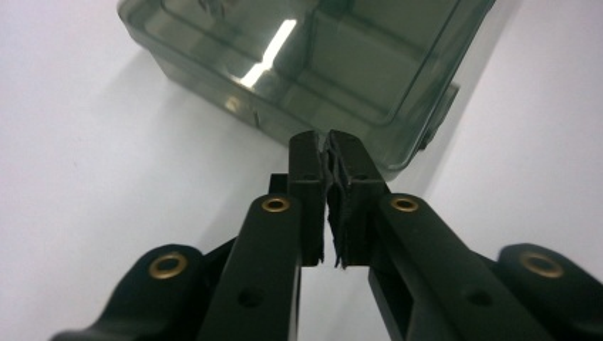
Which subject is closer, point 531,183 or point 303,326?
point 303,326

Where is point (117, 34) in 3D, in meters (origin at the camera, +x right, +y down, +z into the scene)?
(-0.106, -0.079, 0.177)

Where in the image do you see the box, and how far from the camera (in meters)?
[306,64], 0.166 meters

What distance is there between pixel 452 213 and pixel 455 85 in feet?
0.232

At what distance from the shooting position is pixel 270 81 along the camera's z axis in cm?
12.2

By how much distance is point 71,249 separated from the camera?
0.140 metres

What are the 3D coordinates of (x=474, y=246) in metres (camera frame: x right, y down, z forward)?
(0.084, 0.037, 0.150)

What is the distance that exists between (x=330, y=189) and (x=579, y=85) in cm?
18.9

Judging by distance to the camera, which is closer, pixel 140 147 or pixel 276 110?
pixel 276 110

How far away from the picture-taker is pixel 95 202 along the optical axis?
147 millimetres

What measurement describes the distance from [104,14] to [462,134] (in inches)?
8.54

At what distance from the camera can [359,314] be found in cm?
13.8

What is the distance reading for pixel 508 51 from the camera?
187mm

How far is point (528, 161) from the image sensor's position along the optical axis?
16.5 cm

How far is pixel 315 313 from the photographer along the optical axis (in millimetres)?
137

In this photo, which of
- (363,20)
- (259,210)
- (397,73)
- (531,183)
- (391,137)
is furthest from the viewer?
(363,20)

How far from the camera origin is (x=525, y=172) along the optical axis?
0.534 feet

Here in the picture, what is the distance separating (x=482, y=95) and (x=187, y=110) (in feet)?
0.545
